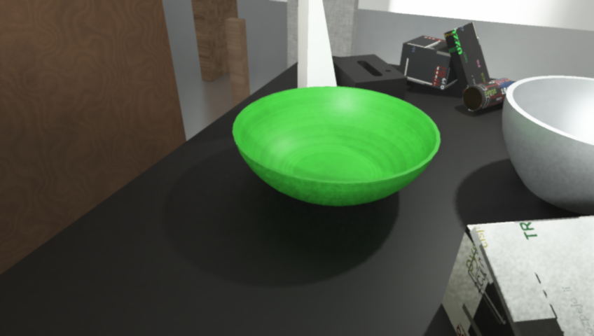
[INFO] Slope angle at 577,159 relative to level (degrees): 80 deg
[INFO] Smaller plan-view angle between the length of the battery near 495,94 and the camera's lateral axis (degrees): 27 deg
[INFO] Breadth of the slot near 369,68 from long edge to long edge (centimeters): 1.3 centimetres
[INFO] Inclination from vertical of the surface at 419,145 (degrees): 29 deg
